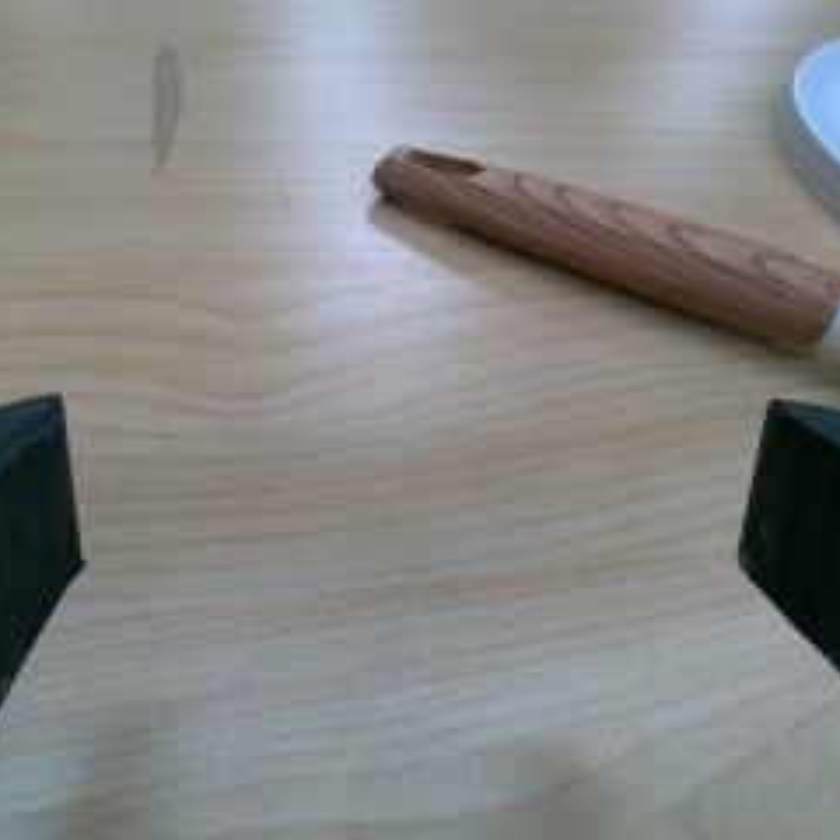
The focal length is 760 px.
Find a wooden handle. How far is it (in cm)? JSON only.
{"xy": [691, 267], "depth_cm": 17.7}
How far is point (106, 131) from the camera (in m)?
0.231
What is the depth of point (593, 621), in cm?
13.2
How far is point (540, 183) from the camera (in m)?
0.195
